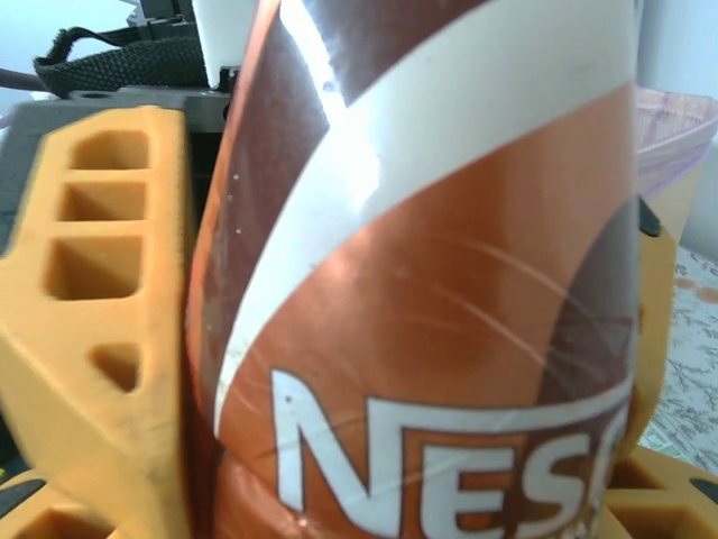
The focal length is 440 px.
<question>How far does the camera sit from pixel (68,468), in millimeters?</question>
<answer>Depth: 54 millimeters.</answer>
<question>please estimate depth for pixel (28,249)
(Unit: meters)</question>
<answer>Depth: 0.055 meters.</answer>
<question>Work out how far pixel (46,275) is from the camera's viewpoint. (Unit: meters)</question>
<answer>Close to 0.054 meters.</answer>
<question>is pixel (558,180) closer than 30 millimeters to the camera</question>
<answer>No.</answer>
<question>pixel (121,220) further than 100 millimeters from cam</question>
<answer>No.</answer>
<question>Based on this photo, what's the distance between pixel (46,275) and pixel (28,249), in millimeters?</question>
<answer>About 4 millimeters apart.</answer>
